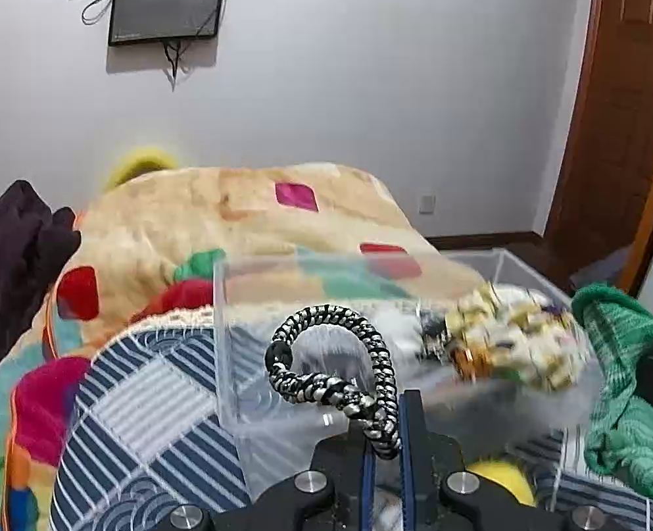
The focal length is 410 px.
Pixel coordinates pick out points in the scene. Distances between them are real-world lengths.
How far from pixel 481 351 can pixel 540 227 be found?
7.788 feet

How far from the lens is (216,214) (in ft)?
2.319

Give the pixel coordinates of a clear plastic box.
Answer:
(257, 402)

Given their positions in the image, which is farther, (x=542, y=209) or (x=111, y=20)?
(x=542, y=209)

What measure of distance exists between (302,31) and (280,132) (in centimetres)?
40.6

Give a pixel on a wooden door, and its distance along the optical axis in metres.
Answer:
(619,106), 1.553 metres

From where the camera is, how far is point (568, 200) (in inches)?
77.65

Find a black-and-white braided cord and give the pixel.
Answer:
[333, 363]

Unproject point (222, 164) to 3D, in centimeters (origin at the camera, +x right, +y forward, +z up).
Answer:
(-40.3, 148.5, 38.5)

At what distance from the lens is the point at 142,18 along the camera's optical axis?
1.069m

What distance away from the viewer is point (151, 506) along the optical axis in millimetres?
175

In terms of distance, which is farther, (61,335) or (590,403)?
(61,335)

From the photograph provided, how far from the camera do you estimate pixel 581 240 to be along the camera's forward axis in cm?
190.3

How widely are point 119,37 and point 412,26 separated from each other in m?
1.140

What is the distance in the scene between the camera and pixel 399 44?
1.487m

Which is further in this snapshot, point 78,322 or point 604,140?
point 604,140

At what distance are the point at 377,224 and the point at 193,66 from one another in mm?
993

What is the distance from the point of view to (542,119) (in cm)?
190.8

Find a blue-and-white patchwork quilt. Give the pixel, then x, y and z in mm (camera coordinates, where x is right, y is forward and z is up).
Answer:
[152, 435], at (-112, 220, -102)

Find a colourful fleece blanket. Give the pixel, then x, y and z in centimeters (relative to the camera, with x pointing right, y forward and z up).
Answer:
(230, 218), at (-17.0, 70.0, 8.3)

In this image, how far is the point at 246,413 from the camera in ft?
0.807

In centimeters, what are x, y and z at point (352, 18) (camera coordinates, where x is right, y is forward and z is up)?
(6.5, 138.0, 97.6)
